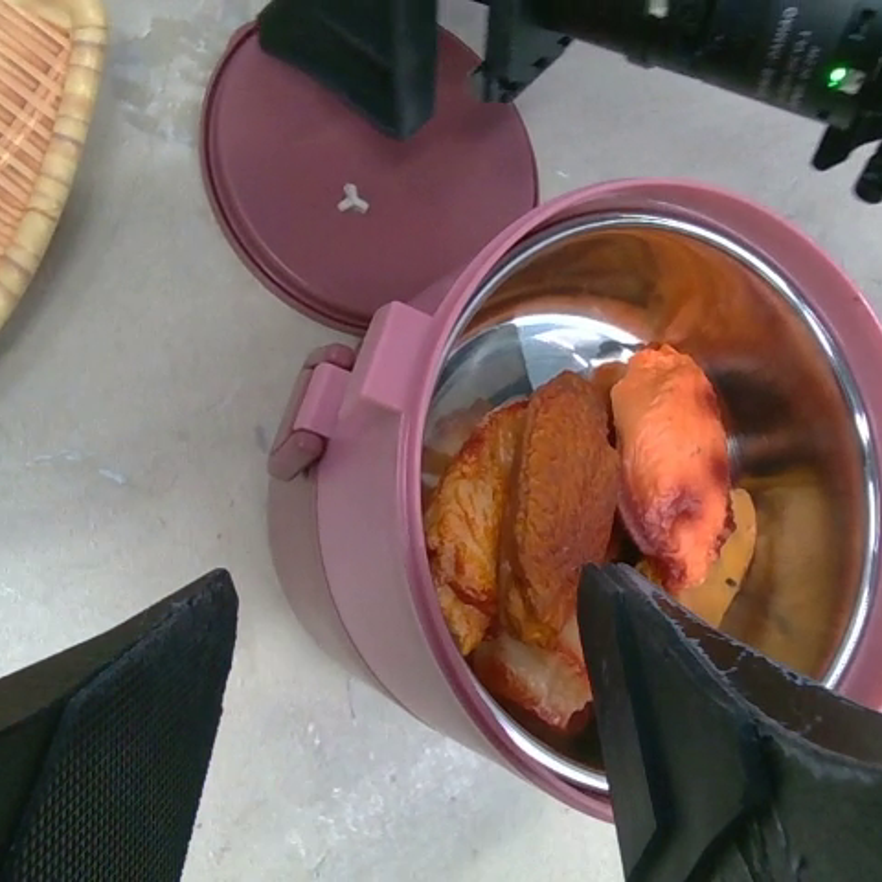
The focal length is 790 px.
L/R offset from the fingertips to the side handle @ (394, 359): left: 0.2 inches
the side handle @ (394, 359) depth along approach from the jaw tips: 1.2 inches
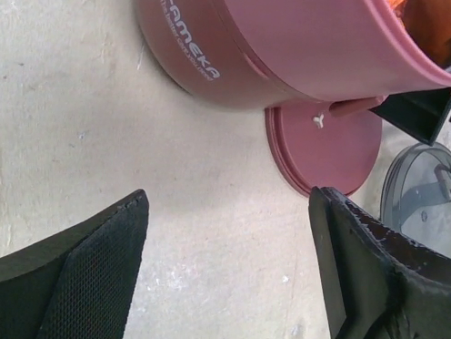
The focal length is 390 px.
L/R offset from the fingertips to the lunch box @ (275, 16): right: 0.6 inches
the lunch box @ (275, 16) depth along approach from the jaw tips: 2.0 inches
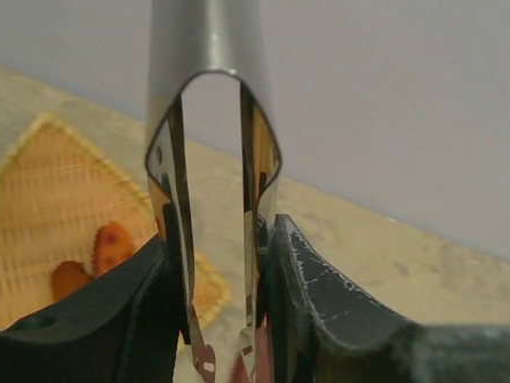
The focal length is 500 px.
L/R offset from the fingertips to the orange tray @ (41, 194): left: 7.0 inches
the orange tray @ (41, 194) depth along approach from the jaw tips: 6.5 inches
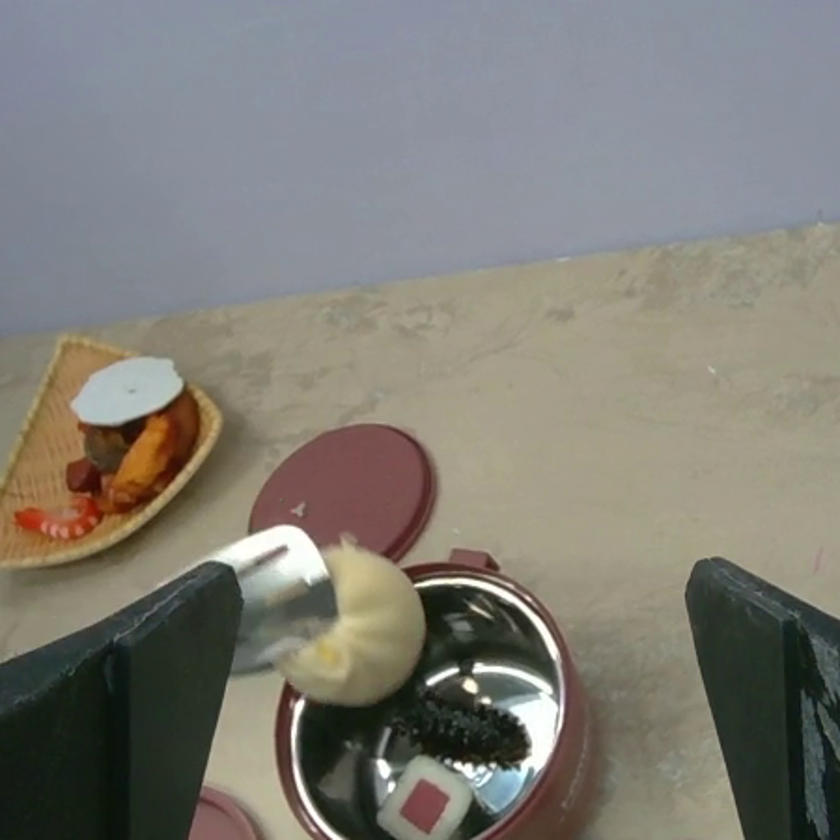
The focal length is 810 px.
L/R offset from the fingertips to the red square @ (424, 803): left: 0.8 inches
the red square @ (424, 803) depth along approach from the jaw tips: 3.5 inches
